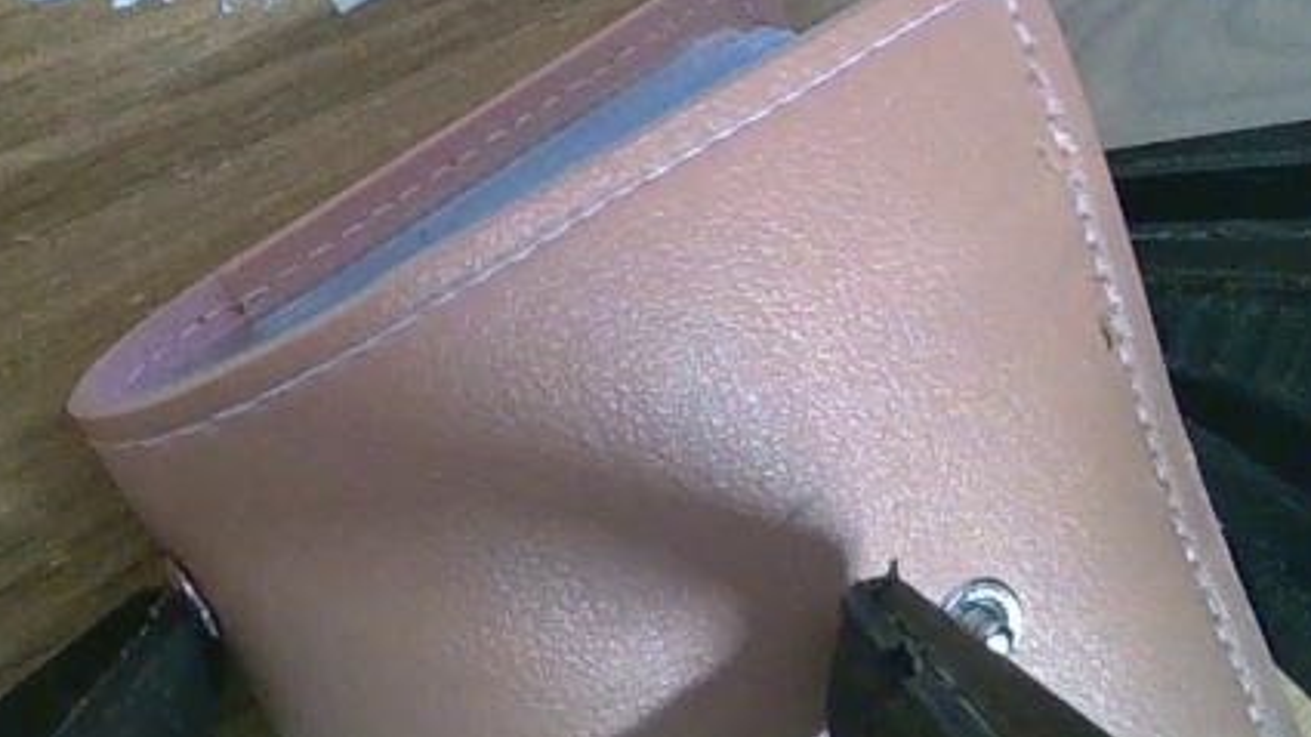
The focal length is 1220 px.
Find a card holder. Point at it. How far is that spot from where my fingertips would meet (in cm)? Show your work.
Where the fingertips would meet: at (520, 662), depth: about 9.5 cm
Card holder: at (525, 461), depth: about 8.4 cm
Ahead = object depth - fingertip depth = 8.4 - 9.5 = -1.1 cm
Right of the fingertips: about 0.0 cm
Down from the fingertips: about -1.8 cm
Total distance = sqrt(ahead^2 + right^2 + down^2) = sqrt((-1.1)^2 + 0.0^2 + (-1.8)^2) = 2.1 cm
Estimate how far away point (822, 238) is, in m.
0.088
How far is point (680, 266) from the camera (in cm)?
8.5
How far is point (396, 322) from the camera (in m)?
0.080
